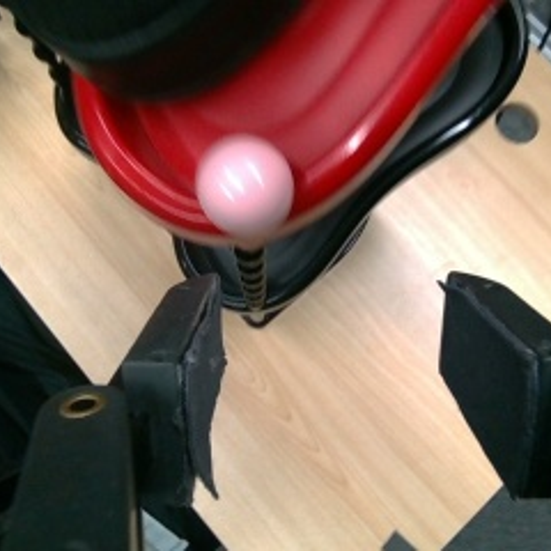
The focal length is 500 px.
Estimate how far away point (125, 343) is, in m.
0.479
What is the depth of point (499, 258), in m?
0.512
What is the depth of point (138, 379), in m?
0.070
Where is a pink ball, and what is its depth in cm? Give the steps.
Position in the image: (246, 187)
Edges: (208, 149), (283, 224)
Span in the image = √((283 - 208)² + (224 - 149)²) = 106 px
Physical span ≈ 3.3 cm
Distance = focal length · physical span / span in the image = 500 · 3.3 / 106 = 15.6 cm
